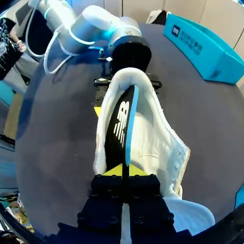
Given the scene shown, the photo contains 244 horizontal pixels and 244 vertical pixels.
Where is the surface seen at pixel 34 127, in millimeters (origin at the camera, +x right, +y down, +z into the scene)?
(-236, 12, 218)

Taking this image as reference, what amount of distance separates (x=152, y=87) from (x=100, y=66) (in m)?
0.229

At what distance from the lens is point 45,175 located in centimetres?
17.4

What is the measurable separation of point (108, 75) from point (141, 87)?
18.0 cm

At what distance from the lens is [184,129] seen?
208 millimetres

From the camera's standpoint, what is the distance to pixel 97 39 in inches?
9.66

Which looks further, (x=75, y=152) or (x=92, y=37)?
(x=92, y=37)

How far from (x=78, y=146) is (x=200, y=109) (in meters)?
0.308

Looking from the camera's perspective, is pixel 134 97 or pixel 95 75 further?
pixel 95 75

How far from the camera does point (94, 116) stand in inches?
8.79

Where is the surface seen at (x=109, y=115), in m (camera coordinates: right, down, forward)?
(-0.015, -0.009, 0.132)

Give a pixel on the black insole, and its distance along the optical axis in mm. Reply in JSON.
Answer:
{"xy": [120, 124], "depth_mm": 117}

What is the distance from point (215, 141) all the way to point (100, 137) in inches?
10.84

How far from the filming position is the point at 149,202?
0.057m

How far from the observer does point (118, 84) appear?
0.398 feet

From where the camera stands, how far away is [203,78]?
0.268m

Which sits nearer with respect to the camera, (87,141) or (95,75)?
(87,141)

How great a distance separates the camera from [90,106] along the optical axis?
0.766ft
